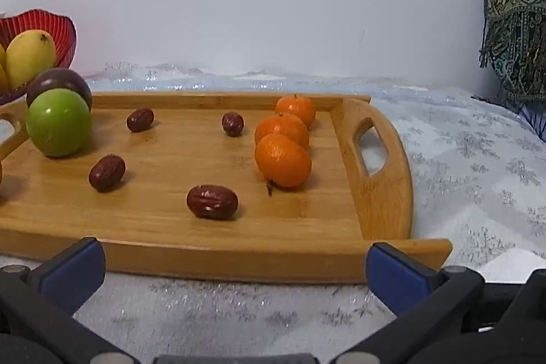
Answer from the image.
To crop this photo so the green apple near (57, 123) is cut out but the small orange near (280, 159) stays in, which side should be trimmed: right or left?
left
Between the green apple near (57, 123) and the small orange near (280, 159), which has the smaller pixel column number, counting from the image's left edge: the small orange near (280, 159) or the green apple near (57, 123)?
the green apple
